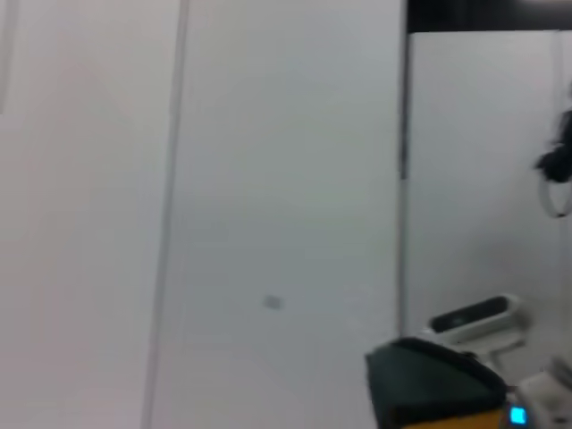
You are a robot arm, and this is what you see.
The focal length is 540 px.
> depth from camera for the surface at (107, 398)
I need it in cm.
79.3 centimetres
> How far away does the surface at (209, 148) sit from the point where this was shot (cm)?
91.2 centimetres
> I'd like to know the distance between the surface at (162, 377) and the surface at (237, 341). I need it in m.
0.130 metres
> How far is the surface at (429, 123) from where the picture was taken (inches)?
55.4 inches
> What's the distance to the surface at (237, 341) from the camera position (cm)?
85.1 centimetres
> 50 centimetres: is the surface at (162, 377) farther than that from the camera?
yes
